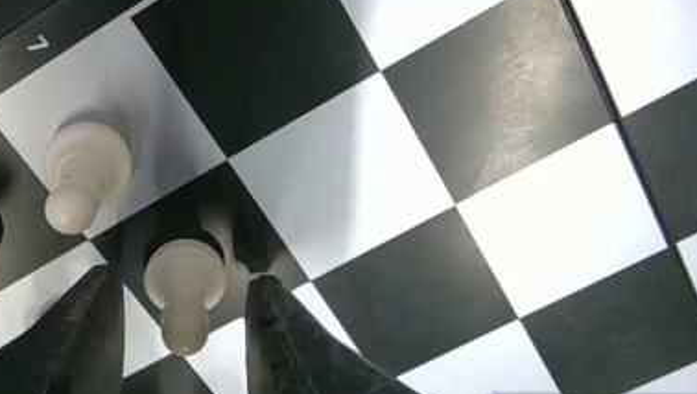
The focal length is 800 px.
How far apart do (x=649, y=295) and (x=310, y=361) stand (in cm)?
10.3

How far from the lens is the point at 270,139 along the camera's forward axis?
0.477 feet

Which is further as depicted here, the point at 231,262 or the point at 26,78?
the point at 231,262

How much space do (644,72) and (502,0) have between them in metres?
0.030

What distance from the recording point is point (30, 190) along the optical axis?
14.1 cm

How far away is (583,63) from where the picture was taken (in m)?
0.149

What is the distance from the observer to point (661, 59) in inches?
5.96

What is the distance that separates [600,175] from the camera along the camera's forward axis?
0.527 ft

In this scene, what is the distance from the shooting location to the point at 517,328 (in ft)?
0.573

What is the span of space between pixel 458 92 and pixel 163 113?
53 millimetres

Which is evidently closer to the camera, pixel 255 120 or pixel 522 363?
pixel 255 120

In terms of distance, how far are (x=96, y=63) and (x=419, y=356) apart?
0.091m

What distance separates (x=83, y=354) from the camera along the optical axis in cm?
9.5

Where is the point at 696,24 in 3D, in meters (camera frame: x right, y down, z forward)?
(0.058, -0.030, 0.150)

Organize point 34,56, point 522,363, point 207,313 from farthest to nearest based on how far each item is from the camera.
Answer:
point 522,363 > point 207,313 > point 34,56

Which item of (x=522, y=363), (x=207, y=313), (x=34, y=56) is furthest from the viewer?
(x=522, y=363)

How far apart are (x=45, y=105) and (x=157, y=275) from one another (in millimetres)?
38

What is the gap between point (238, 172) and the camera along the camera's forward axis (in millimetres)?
147

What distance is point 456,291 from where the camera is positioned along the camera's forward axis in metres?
0.168

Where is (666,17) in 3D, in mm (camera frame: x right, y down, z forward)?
(53, -31, 148)

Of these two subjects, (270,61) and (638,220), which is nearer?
(270,61)

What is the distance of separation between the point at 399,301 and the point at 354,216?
0.022 meters

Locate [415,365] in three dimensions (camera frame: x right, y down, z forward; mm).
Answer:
(13, 36, 175)
